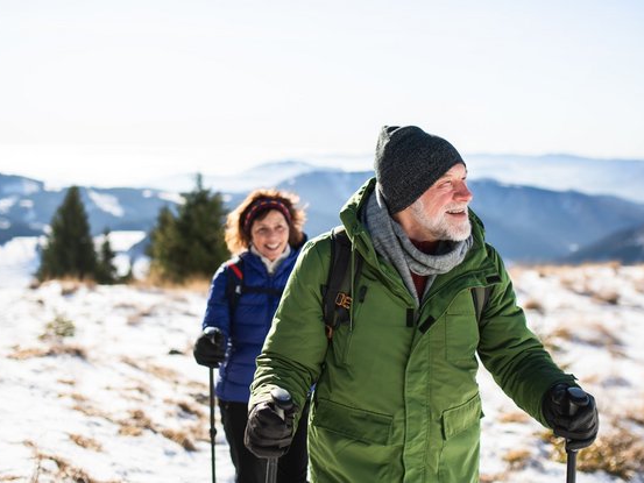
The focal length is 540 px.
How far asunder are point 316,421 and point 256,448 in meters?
0.32

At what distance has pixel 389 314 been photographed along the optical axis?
2.00 meters

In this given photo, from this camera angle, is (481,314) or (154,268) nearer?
(481,314)

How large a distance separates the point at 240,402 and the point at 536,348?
197 centimetres

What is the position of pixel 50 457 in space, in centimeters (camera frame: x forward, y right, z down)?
(386, -192, 153)

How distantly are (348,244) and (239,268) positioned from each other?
184 cm

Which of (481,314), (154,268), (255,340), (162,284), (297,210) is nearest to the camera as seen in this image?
(481,314)

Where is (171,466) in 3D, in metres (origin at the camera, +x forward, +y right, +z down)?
(4.60, -1.27, 1.90)

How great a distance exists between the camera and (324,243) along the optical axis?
2139mm

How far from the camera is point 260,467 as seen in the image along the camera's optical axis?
320 centimetres

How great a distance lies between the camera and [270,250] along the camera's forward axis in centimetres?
390

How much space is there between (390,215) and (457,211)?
27 centimetres

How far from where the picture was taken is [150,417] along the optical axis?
5.47m

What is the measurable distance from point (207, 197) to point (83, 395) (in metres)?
12.6

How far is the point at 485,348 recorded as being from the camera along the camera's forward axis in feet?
7.52

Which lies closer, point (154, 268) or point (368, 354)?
point (368, 354)

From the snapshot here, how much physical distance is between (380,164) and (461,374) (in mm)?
907

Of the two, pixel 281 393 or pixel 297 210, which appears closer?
pixel 281 393

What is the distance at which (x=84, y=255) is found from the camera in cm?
3284

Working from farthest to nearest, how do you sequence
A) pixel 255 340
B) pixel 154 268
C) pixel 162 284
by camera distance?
pixel 154 268 > pixel 162 284 > pixel 255 340

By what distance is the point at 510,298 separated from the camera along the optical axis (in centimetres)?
224

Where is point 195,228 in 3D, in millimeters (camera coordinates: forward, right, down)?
(17191, -4013, -405)

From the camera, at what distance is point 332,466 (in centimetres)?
208
